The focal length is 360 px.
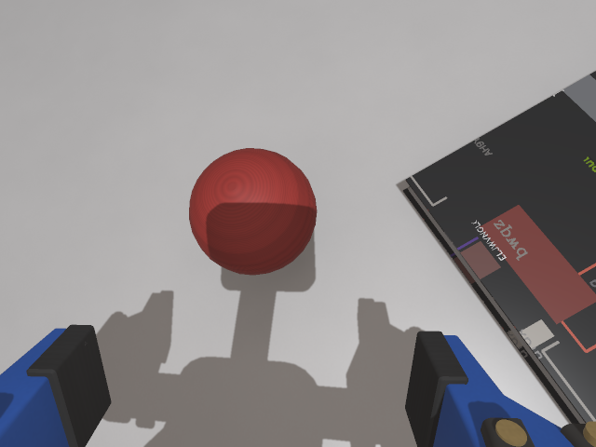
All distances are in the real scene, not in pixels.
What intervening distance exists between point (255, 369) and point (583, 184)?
0.482 feet

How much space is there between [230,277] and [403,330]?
0.08m

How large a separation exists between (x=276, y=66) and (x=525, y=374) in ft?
0.60

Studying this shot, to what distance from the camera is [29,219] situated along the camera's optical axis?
19.2 centimetres

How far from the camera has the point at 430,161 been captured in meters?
0.16

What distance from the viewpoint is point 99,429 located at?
0.15m

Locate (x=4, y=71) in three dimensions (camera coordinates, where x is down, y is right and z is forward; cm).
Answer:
(-9.9, -19.1, 23.3)

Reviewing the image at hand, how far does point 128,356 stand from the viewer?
6.26 inches

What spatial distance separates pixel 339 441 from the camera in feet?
0.44

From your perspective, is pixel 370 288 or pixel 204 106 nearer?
pixel 370 288

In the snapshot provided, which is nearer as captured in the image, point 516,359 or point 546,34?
point 516,359

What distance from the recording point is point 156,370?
15.5 cm

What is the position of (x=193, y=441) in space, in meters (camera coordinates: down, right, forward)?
(0.088, -0.042, 0.143)

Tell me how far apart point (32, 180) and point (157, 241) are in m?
0.09

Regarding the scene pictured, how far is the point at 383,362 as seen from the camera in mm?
140

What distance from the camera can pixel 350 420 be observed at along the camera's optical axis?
0.14 metres
